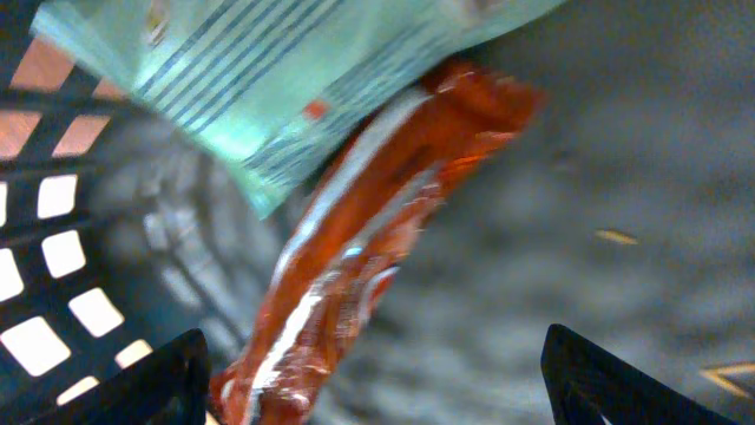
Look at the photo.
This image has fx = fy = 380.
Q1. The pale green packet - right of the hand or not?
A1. No.

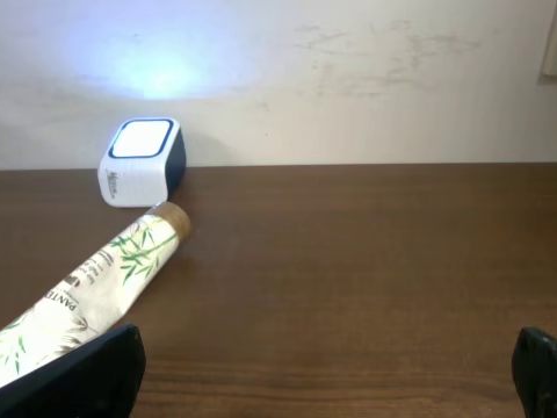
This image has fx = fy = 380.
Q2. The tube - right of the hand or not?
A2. No.

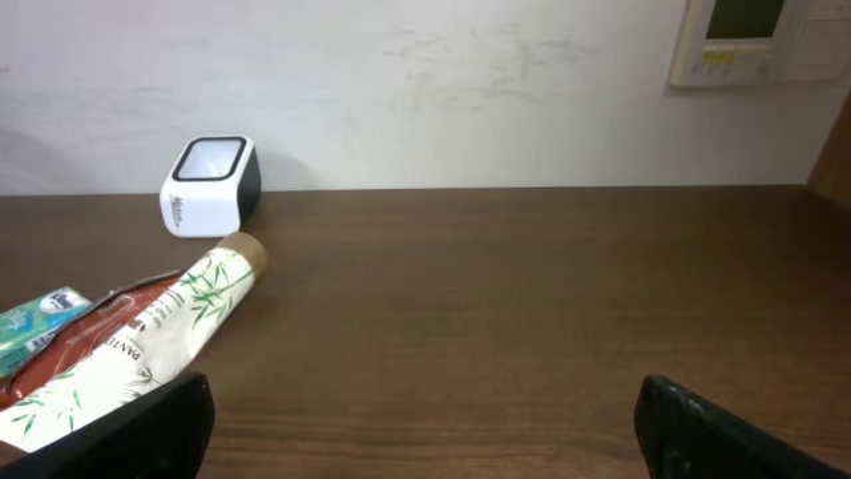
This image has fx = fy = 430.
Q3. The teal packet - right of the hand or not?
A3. No.

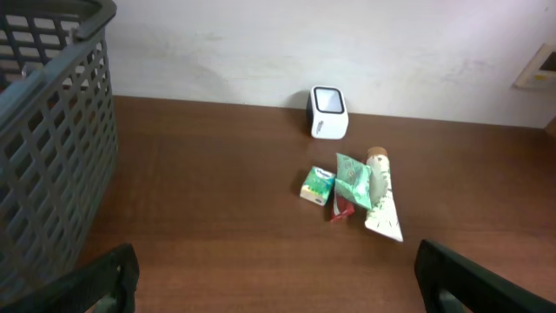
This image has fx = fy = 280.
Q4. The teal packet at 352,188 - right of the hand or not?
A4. Yes.

